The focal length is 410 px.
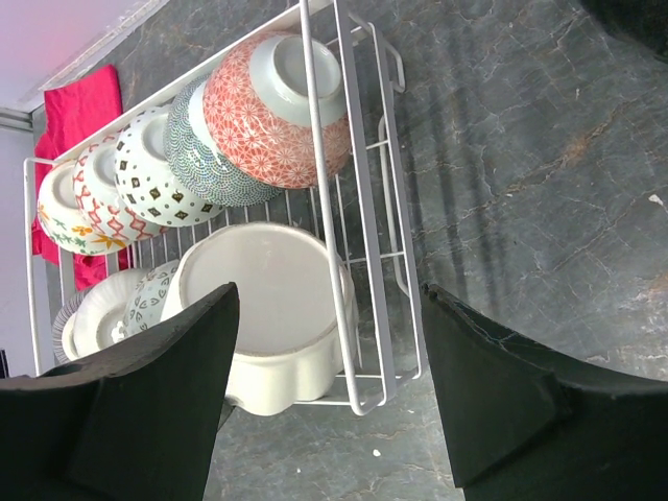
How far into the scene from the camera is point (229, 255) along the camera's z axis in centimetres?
28.8

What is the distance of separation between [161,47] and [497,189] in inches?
18.61

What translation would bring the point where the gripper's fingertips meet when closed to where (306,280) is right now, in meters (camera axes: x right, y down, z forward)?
(-0.017, 0.003, 0.130)

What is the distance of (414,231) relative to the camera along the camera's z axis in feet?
1.112

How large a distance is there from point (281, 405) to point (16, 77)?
2.463ft

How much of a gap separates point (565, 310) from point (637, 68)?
0.161 metres

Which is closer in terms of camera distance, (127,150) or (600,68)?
(600,68)

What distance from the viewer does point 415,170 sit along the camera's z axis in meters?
0.338

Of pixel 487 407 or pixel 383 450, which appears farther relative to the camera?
pixel 383 450

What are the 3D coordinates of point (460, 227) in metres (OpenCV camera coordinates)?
(0.099, -0.019, 0.318)

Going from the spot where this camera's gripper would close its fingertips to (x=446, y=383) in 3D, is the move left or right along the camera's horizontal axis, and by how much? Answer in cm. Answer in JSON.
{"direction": "right", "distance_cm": 3.4}

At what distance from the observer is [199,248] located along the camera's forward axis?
0.290 m

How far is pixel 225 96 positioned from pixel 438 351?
21.2 cm

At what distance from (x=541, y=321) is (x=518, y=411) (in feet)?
0.798

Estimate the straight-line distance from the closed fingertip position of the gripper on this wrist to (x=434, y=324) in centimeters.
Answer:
3.9

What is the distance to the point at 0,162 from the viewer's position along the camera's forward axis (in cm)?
75.6

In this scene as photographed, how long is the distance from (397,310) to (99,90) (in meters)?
0.558

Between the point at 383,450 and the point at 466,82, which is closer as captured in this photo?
the point at 466,82

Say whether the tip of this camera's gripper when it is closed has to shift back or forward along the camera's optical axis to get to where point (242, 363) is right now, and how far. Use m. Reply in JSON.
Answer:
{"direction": "forward", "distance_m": 0.086}

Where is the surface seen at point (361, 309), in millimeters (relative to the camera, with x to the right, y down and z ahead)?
(25, 52, 366)

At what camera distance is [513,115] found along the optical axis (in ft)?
0.971

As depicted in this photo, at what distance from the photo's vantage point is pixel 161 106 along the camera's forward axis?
0.347 metres

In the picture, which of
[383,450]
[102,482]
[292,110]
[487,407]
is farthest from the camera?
[383,450]

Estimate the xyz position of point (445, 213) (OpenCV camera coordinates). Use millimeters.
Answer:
(89, -31, 325)

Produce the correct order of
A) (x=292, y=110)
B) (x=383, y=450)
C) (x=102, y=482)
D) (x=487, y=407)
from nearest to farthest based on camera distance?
(x=102, y=482) → (x=487, y=407) → (x=292, y=110) → (x=383, y=450)

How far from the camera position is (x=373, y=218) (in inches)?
9.83

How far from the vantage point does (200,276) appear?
0.283m
